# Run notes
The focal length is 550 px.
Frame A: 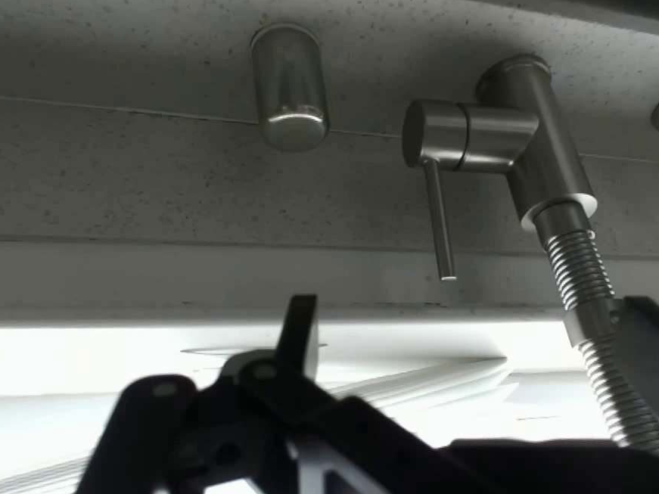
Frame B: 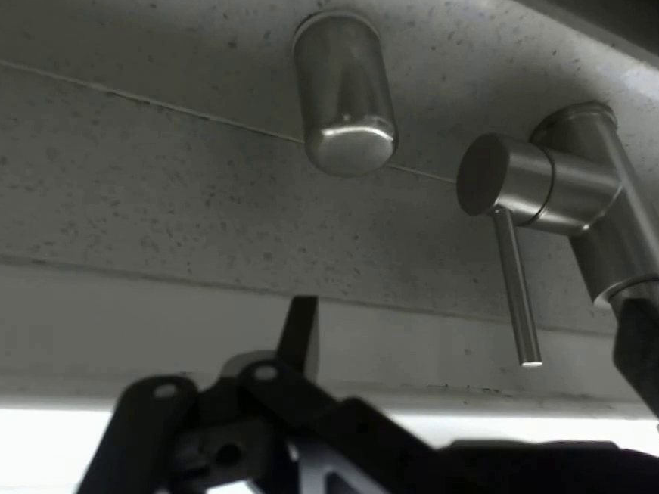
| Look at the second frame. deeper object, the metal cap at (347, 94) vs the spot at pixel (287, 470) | metal cap at (347, 94) |
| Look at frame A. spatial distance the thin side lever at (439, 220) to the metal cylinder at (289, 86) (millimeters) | 119 |
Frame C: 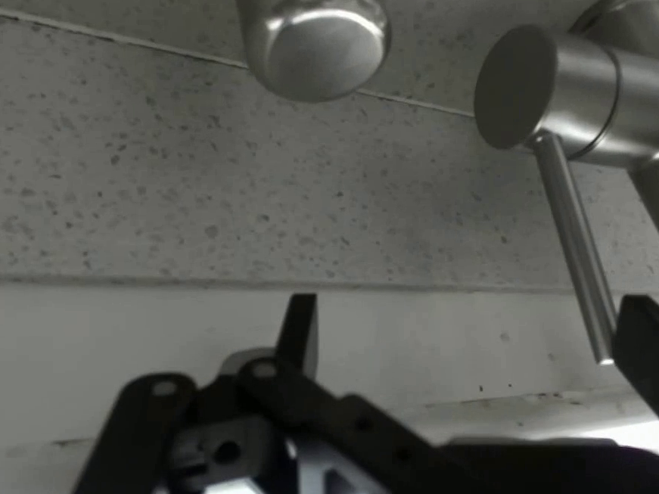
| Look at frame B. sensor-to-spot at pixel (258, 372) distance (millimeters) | 113 |
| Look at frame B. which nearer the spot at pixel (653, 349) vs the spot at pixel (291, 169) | spot at pixel (653, 349) |
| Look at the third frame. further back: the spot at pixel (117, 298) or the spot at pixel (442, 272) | spot at pixel (442, 272) |
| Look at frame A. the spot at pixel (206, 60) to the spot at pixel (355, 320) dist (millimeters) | 194 |
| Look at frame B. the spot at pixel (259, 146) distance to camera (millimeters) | 318 |
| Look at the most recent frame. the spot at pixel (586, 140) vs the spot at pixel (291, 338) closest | spot at pixel (291, 338) |
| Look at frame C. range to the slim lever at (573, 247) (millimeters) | 176 |
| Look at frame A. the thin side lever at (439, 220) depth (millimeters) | 332 |
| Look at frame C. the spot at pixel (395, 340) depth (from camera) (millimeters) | 204 |
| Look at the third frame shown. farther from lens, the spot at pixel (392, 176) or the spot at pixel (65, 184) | spot at pixel (392, 176) |
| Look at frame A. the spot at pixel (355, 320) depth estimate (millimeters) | 322 |
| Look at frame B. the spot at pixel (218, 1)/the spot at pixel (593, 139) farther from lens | spot at pixel (593, 139) |
